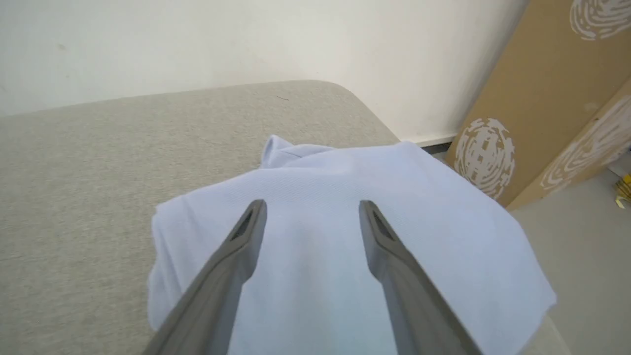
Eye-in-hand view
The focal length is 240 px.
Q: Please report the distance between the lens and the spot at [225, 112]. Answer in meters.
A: 0.312 m.
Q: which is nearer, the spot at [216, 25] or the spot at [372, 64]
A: The spot at [216, 25].
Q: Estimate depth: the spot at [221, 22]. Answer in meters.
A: 0.422 m.
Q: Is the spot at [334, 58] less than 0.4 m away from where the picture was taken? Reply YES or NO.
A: NO.
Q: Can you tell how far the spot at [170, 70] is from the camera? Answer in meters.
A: 0.450 m.
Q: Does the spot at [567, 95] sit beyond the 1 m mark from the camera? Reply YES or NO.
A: NO.
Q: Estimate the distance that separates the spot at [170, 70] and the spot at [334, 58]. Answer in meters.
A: 0.331 m.
